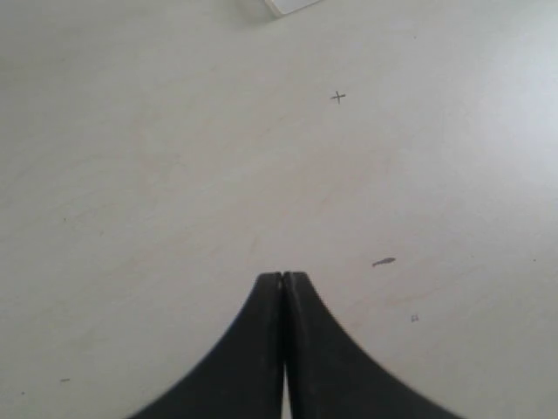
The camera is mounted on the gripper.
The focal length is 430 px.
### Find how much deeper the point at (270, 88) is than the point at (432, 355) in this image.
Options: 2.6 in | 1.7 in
1.7 in

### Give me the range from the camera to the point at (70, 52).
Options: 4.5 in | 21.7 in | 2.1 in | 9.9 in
9.9 in

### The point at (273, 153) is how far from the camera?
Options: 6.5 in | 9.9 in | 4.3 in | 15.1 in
9.9 in

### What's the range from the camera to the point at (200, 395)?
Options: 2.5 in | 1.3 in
2.5 in

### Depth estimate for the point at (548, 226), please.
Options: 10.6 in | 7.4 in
10.6 in

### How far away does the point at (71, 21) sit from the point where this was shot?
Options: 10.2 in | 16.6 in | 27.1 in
10.2 in

